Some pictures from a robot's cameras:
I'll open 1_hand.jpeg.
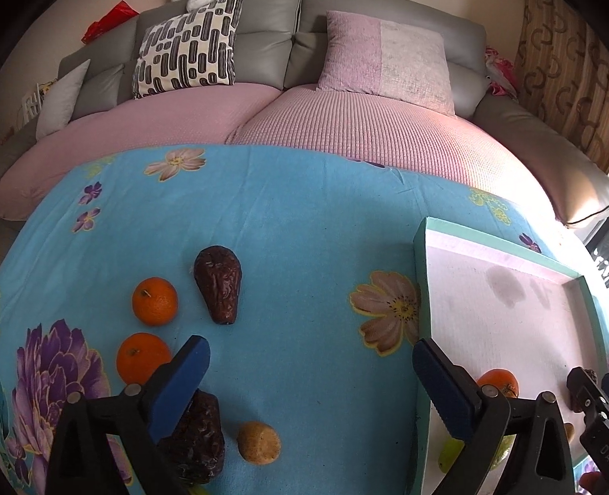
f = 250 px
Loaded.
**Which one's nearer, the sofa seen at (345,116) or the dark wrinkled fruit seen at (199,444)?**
the dark wrinkled fruit

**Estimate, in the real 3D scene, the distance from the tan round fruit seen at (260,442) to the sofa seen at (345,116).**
0.475 meters

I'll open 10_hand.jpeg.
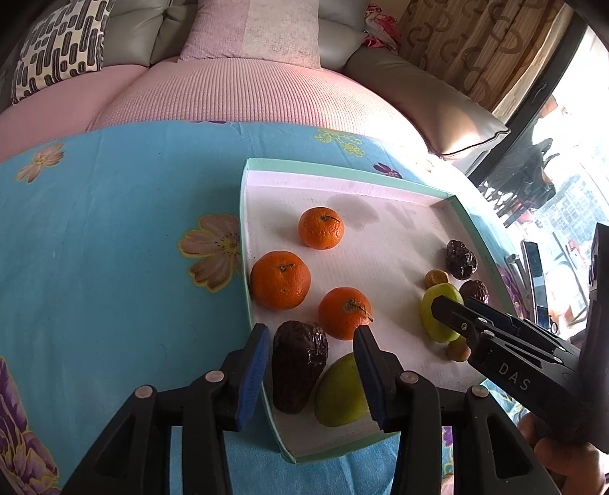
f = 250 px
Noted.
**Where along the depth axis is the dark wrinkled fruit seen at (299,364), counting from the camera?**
0.124 meters

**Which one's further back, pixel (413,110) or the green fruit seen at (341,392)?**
pixel (413,110)

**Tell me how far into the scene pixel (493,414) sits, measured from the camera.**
0.046 meters

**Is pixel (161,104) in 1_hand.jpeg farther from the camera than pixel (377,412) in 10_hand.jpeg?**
yes

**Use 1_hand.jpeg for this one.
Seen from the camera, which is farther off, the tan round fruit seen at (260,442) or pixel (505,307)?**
pixel (505,307)

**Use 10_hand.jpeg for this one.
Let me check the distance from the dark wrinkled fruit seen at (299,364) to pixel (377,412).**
0.065 meters

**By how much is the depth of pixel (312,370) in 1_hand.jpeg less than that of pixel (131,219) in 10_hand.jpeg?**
0.033 meters

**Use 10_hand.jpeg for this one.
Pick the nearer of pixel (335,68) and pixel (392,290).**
pixel (392,290)

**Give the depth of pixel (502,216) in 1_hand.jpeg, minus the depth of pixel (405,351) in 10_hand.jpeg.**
0.090 meters

